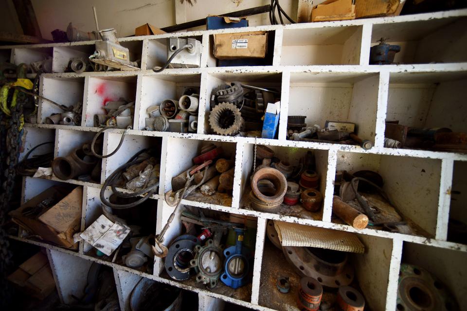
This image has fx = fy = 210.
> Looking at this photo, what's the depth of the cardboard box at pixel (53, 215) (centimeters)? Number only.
91.7
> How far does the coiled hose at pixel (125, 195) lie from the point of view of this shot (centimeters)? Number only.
85.6
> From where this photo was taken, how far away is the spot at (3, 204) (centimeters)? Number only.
106.8
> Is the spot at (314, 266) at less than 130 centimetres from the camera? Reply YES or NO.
YES.
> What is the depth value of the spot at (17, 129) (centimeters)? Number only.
106.3
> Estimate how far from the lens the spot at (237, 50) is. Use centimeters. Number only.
77.9
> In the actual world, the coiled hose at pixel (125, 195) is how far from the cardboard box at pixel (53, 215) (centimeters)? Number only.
36.0
